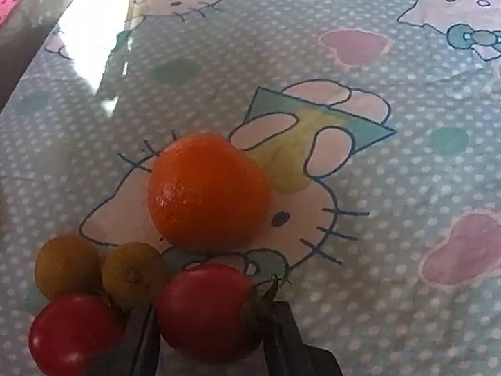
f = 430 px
**Question:** Ignore everything else; how wide is the orange located at (209, 197)? Tell me briefly.
**Answer:** About 1.7 inches, judging by the image.

**Question:** I'd like to know the distance between the orange located at (209, 197) and the small brown fruit located at (66, 265). Tell me briefly.
**Answer:** About 2.2 inches.

**Question:** how far away is the small brown fruit located at (66, 265) from the camera in this shot
Tell me briefly.
**Answer:** The small brown fruit located at (66, 265) sits about 5.6 inches away.

